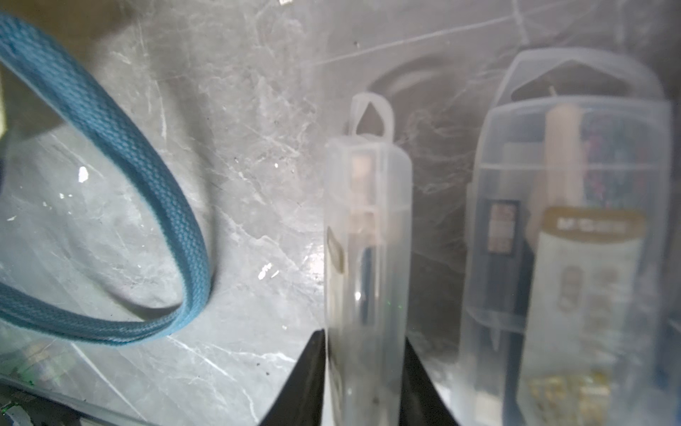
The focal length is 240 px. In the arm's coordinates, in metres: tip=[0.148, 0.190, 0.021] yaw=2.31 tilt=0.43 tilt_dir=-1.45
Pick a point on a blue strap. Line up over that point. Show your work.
Blue strap: at (148, 192)
Where the gripper would land: (360, 321)
Gap right in the image ≈ -0.082 m
Gap up in the image ≈ 0.054 m
Image right, in the arm's axes = (cos(yaw), sin(yaw)) = (cos(2.31), sin(2.31)) = (-0.674, 0.739)
Image up, in the arm's axes = (-sin(yaw), cos(yaw)) = (-0.739, -0.674)
Move = gap right × image right + gap up × image up = -0.082 × (-0.674, 0.739) + 0.054 × (-0.739, -0.674) = (0.015, -0.097) m
Goal = tip + move = (0.148, 0.190) + (0.015, -0.097) = (0.163, 0.093) m
Length of the move = √(0.015² + (-0.097)²) = 0.098 m
Lined up already (within 0.02 m)? 0.098 ≥ 0.02, so no
